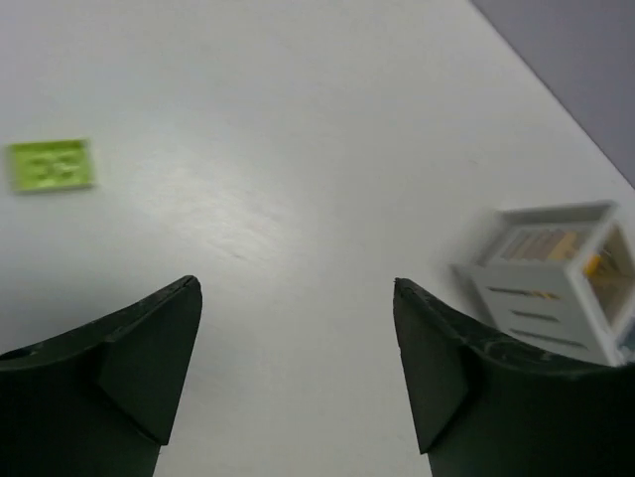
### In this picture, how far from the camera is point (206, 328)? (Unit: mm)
About 326 mm

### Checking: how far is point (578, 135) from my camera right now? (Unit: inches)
About 21.9 in

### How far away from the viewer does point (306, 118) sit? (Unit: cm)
About 36.6 cm

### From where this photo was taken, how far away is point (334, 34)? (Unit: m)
About 0.380 m

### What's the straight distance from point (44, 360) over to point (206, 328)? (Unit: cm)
About 26.5 cm

